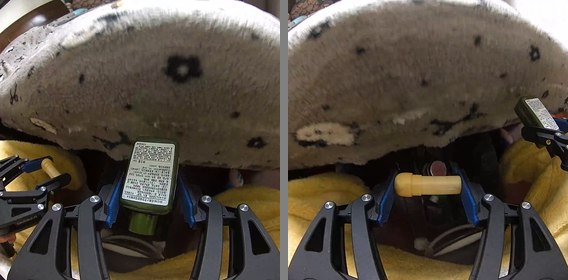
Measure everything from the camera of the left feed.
* **depth reading for the tube at <49, 169>:** 158 millimetres
* **the dark green bottle at <149, 169> vs the spot at <43, 115> farther:** the spot at <43, 115>
* **estimated depth of the spot at <41, 129>:** 270 millimetres
* **the spot at <215, 211> depth (from camera):** 58 millimetres
* **estimated depth of the spot at <153, 190>:** 91 millimetres
* **camera range to the spot at <236, 95>:** 83 millimetres
* **camera range to the spot at <135, 105>:** 128 millimetres
